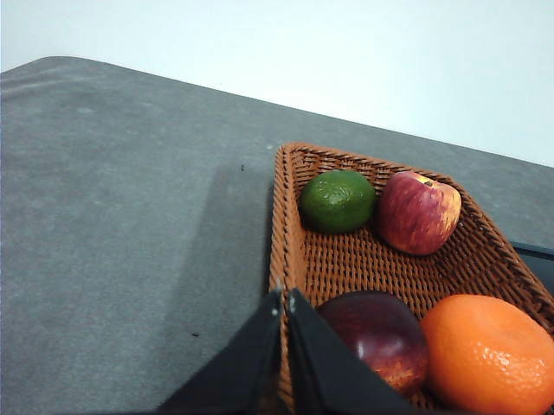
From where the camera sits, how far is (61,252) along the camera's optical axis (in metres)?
0.29

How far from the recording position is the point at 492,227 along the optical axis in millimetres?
346

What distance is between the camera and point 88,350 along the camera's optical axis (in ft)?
0.75

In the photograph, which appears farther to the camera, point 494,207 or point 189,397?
point 494,207

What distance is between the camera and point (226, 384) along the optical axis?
76 mm

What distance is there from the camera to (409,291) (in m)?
0.33

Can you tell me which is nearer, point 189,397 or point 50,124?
point 189,397

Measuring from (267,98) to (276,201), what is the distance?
458 mm

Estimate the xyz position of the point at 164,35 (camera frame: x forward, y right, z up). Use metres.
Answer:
(0.657, -0.206, 0.285)

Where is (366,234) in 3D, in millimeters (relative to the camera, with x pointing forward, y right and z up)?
(385, 77, -27)

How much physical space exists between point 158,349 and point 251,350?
17.4cm

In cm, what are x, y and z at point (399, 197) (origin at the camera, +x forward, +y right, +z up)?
(34.4, 9.7, 0.8)

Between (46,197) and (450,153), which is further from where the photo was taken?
(450,153)

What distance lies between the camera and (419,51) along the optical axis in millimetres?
668

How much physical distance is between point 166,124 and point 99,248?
26.6 cm

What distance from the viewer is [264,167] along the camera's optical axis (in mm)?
482

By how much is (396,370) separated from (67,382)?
0.17 m

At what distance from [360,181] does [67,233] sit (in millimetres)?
245

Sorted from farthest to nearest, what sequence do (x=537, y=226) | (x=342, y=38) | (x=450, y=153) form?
(x=450, y=153) → (x=342, y=38) → (x=537, y=226)

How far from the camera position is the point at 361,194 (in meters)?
0.35

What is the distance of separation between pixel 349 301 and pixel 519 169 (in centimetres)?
65.8

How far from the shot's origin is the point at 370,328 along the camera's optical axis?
0.20 metres

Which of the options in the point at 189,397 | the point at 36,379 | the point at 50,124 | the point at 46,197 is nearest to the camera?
the point at 189,397
